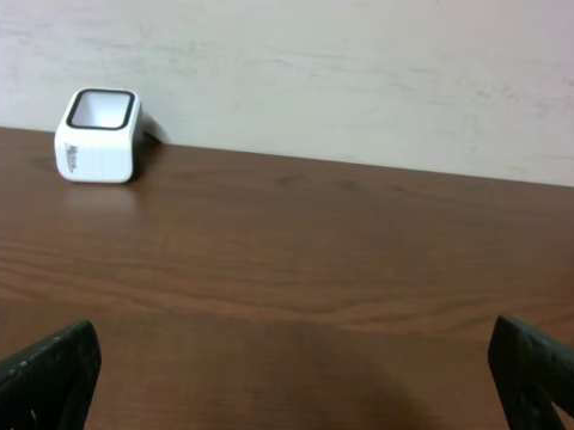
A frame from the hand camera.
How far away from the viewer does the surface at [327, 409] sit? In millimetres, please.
The camera is 259 millimetres from the surface at [327, 409].
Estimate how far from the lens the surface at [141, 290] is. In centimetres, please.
33.6 centimetres from the camera.
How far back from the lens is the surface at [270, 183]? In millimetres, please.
I'd say 535 millimetres.
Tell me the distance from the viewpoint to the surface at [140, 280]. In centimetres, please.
34.7 centimetres, roughly.
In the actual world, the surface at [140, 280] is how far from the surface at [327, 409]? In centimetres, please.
It's about 19.5 centimetres.
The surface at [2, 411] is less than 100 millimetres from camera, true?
Yes
